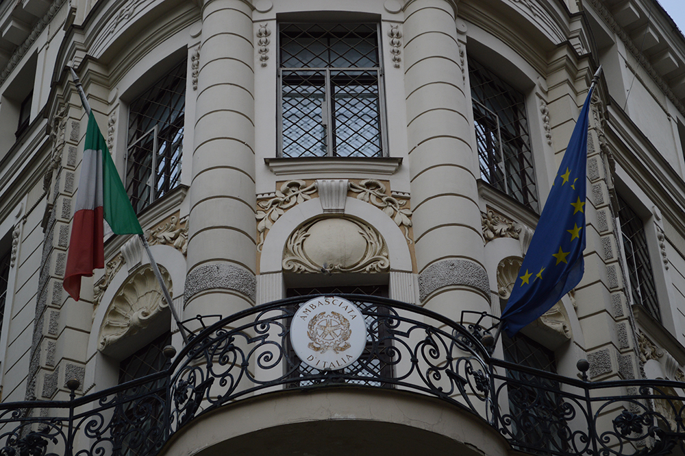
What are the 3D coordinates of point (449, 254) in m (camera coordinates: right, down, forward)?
(1.23, 0.30, 13.45)

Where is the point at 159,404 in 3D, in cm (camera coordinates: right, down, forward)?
(-216, 208, 1378)

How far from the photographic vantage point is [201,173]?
14.2 m

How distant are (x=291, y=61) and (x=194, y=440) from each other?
6.29 metres

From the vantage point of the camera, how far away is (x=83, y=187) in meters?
13.9

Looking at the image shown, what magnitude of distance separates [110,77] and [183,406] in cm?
659

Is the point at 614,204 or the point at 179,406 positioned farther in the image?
the point at 614,204

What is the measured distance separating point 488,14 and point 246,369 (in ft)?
24.2

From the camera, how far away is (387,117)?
48.9 ft

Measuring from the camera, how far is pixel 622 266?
16188 millimetres

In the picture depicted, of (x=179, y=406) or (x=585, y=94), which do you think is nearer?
(x=179, y=406)

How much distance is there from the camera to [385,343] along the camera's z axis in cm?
1316

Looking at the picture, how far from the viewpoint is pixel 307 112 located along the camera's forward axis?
15305 millimetres

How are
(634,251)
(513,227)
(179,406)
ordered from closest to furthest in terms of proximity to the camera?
1. (179,406)
2. (513,227)
3. (634,251)

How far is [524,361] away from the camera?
14.4m

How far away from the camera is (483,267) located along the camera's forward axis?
535 inches

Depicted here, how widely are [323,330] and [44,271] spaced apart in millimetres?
6069

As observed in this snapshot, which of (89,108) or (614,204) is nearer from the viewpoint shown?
(89,108)

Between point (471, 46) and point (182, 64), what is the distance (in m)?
4.04

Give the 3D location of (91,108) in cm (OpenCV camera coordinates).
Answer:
(-359, -171, 1670)

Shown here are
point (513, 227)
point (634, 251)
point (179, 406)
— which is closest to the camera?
point (179, 406)

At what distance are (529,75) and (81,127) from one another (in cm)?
649

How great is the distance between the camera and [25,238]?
1880cm
